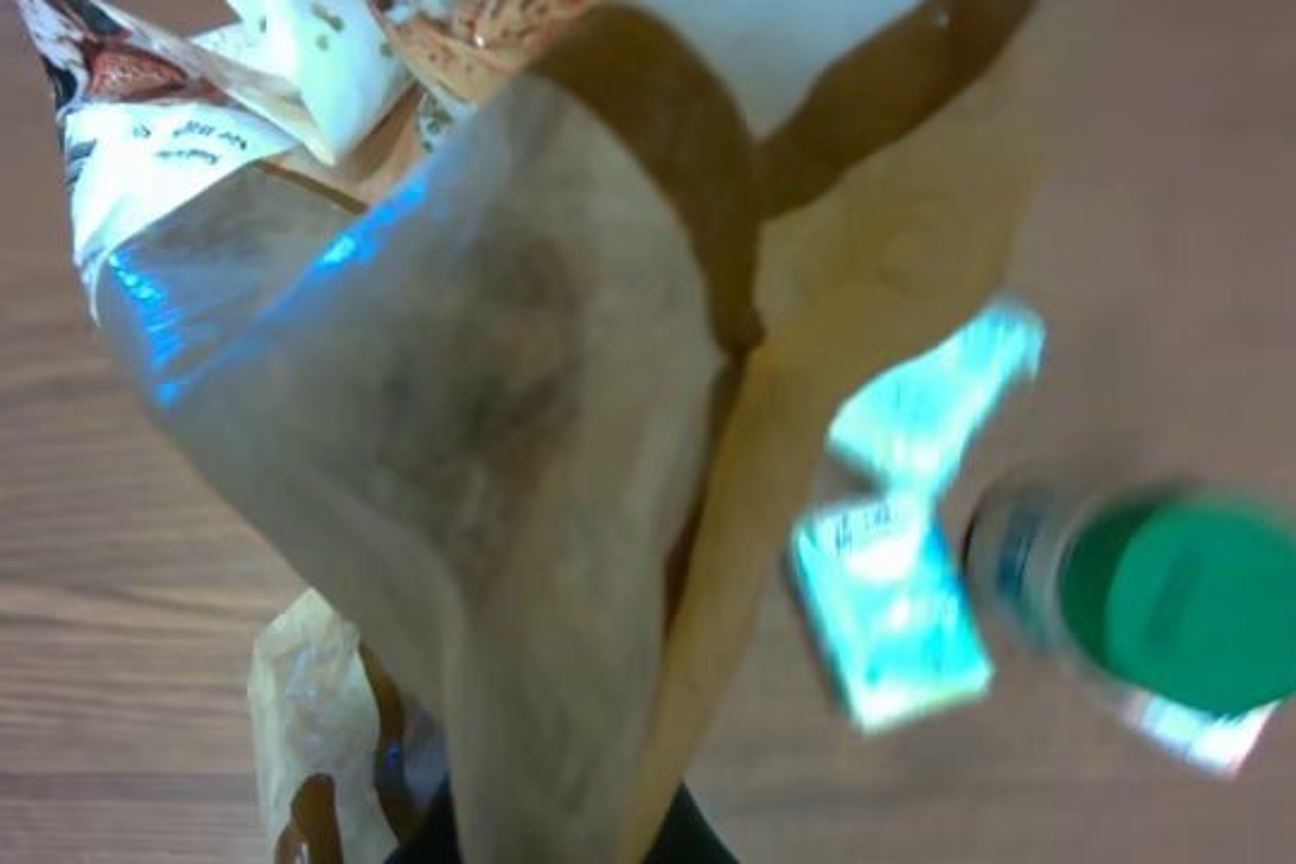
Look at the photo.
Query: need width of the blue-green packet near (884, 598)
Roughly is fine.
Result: 5 centimetres, roughly.
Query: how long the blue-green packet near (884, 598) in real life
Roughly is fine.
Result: Looks like 8 centimetres.
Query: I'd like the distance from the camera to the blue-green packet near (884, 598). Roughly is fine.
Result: Approximately 28 centimetres.
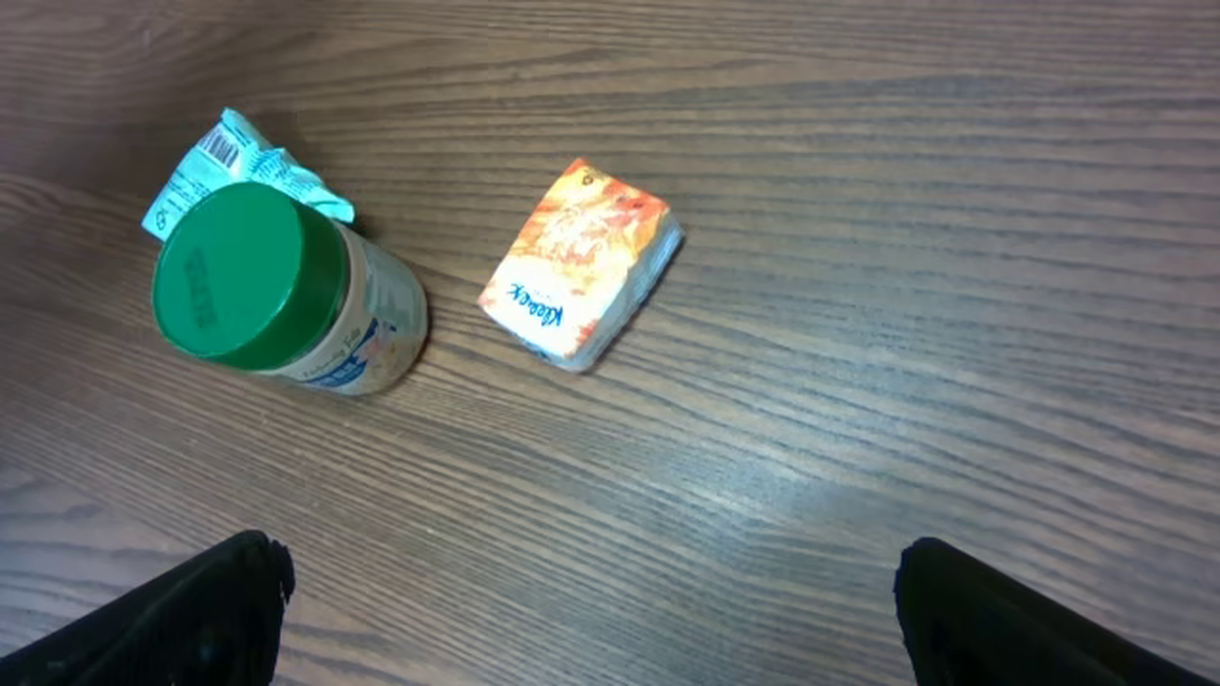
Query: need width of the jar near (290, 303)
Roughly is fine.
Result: 6 centimetres, roughly.
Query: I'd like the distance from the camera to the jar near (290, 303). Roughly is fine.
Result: Approximately 21 centimetres.
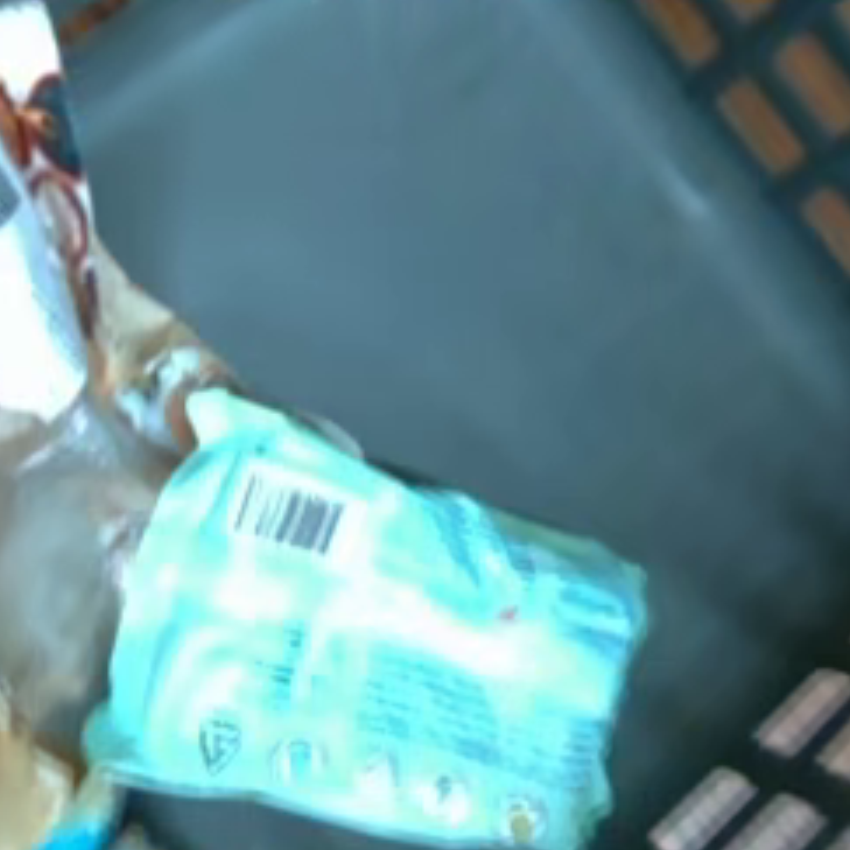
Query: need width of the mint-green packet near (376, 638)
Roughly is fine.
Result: 7 centimetres, roughly.
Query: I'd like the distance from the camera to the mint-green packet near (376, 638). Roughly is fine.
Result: Approximately 24 centimetres.
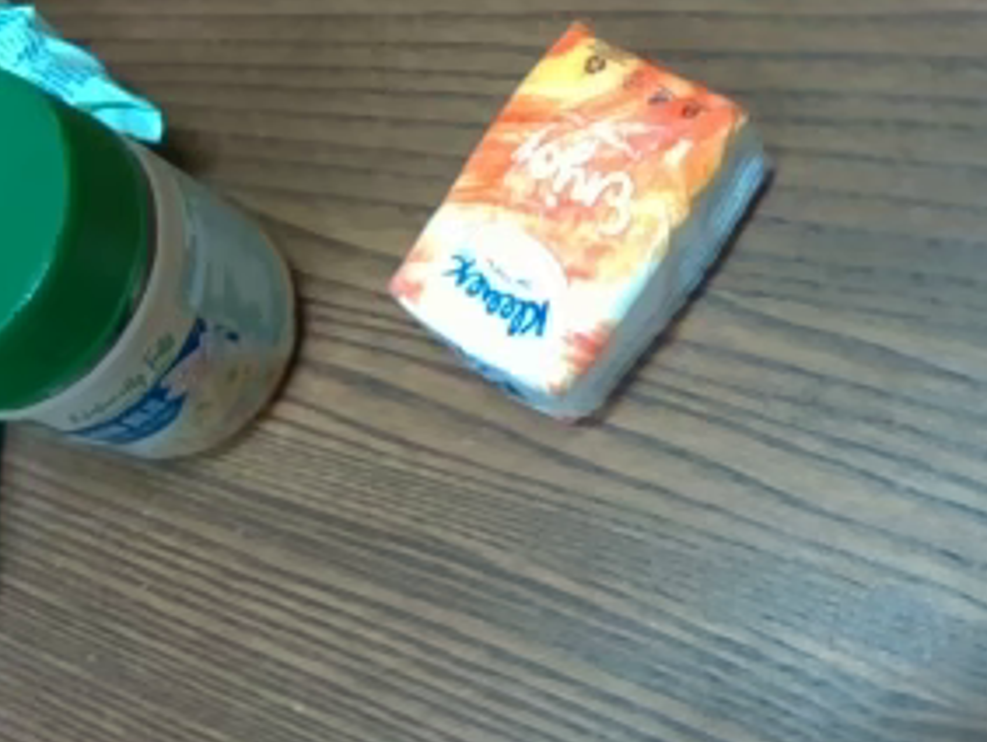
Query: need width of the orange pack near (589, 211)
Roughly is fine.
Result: 6 centimetres, roughly.
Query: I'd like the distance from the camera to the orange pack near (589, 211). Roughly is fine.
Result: Approximately 24 centimetres.
